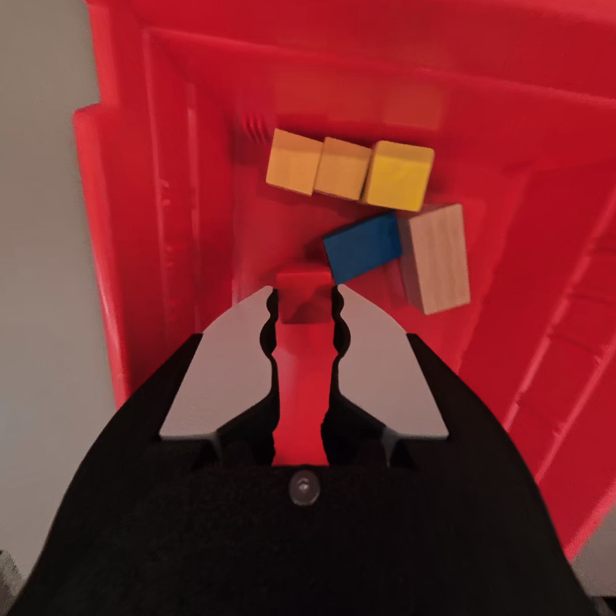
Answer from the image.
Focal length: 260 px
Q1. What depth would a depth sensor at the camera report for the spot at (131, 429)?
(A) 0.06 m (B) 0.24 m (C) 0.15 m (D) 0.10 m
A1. A

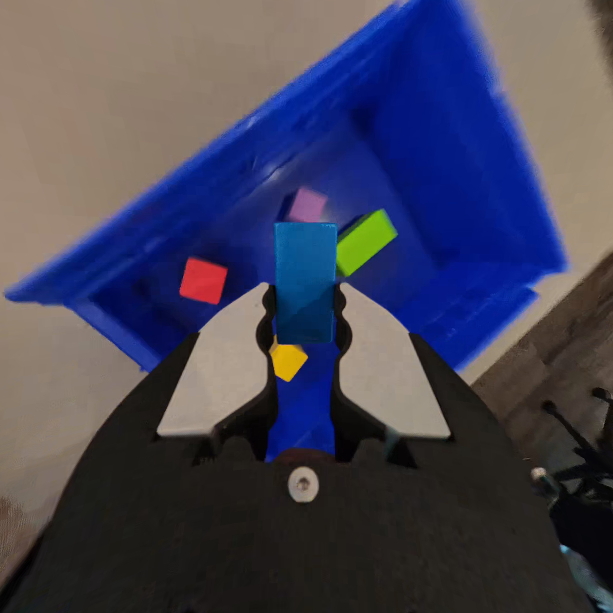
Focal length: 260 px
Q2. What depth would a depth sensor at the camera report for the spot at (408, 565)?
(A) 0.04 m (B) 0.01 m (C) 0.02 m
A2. A

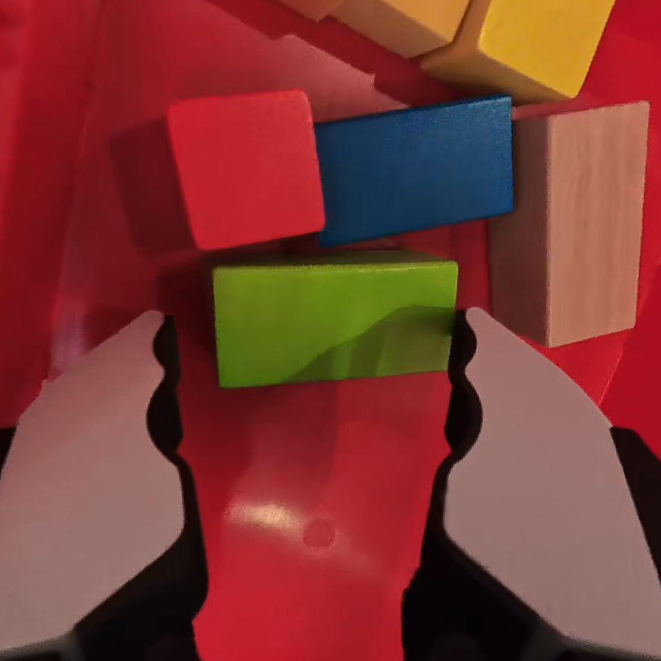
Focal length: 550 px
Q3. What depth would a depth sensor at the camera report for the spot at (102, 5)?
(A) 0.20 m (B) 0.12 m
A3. B

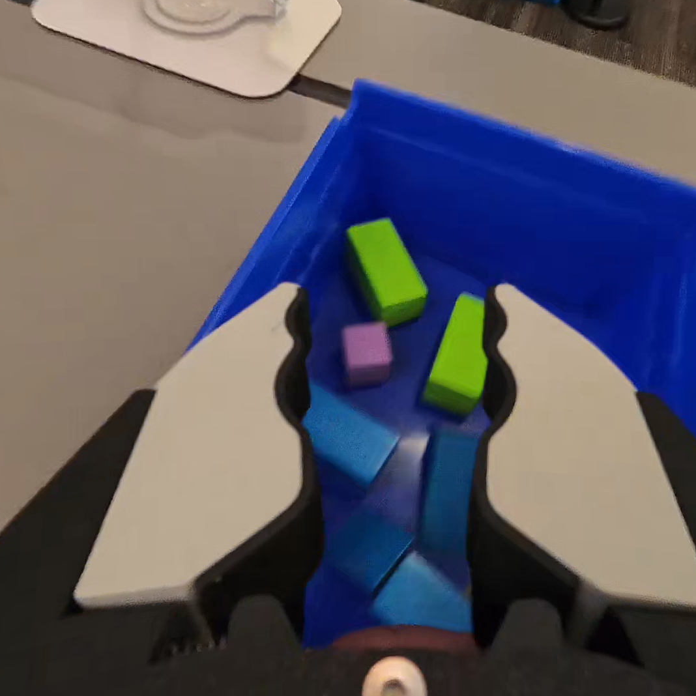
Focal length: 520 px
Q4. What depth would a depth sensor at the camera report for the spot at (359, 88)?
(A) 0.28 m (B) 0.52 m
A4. A

